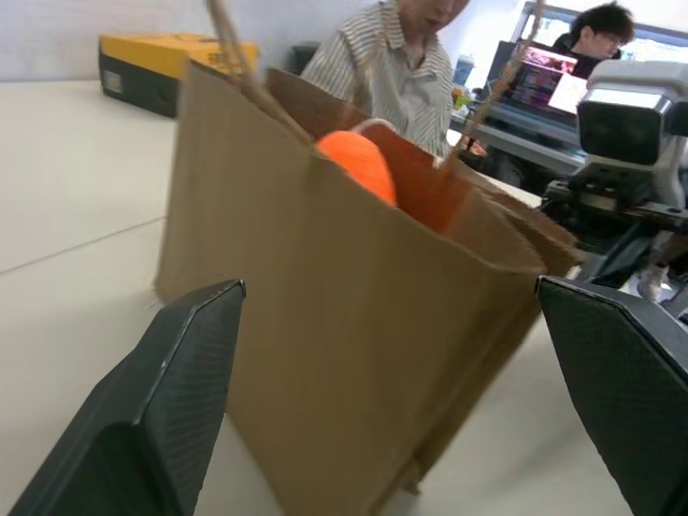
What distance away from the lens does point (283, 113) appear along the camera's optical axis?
0.504ft

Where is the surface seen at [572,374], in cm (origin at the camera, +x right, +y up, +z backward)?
(4.8, -2.4, -8.7)

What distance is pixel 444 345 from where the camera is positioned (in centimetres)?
10.9

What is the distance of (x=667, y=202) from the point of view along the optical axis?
0.713 ft

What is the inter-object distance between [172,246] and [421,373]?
17.9 centimetres

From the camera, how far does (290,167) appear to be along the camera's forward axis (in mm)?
143

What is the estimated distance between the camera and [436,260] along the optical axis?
106 mm

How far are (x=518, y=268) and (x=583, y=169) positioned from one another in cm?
17.2

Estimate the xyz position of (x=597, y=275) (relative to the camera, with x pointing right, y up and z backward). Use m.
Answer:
(0.125, -0.008, -0.202)

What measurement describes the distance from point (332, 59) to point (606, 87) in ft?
2.695

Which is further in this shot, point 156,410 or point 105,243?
point 105,243

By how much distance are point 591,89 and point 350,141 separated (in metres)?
0.132

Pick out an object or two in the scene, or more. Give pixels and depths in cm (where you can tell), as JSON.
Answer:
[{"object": "bag wall", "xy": [324, 324]}, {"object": "orange plush toy", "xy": [359, 161], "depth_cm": 18.3}]

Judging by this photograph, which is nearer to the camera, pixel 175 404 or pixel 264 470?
pixel 175 404

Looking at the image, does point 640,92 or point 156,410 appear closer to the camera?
point 156,410

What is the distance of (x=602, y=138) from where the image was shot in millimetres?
224

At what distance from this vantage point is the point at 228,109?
170 mm

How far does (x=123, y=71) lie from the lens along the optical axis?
0.600 metres
